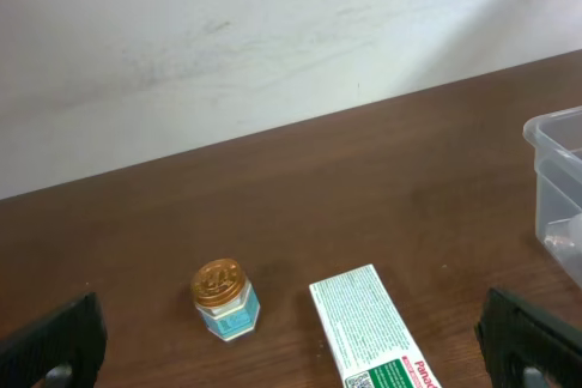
Which direction, right or left, would a robot push the small gold-lidded jar to get it to the box @ x=381, y=362? right
Given a 9.1 centimetres finger opening, is the small gold-lidded jar narrow enough? Answer yes or no. yes
Is the small gold-lidded jar down or up from the box @ x=381, y=362, going by the image? up
